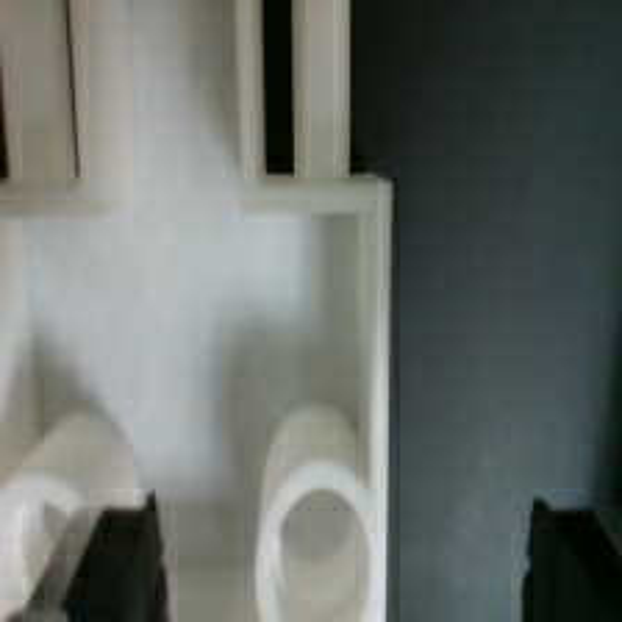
For this image, determine the depth of the spot at [548, 490]. A rough figure will do.
Answer:
Roughly 145 mm
For this image, determine the depth of the spot at [584, 48]. A rough figure will do.
Answer:
Roughly 129 mm
For this image, determine the depth of the spot at [179, 429]. A rough figure will do.
Answer:
Roughly 132 mm
For this image, determine the depth of the spot at [129, 304]. A rough figure will do.
Answer:
Roughly 127 mm
For this image, determine the depth of the spot at [101, 451]. A rough figure will do.
Answer:
Roughly 121 mm
For this image, determine the depth of the spot at [526, 68]. A rough figure will do.
Answer:
Roughly 129 mm
how far between the spot at [179, 429] and the spot at [129, 304]
A rough figure will do.
Answer:
Roughly 25 mm
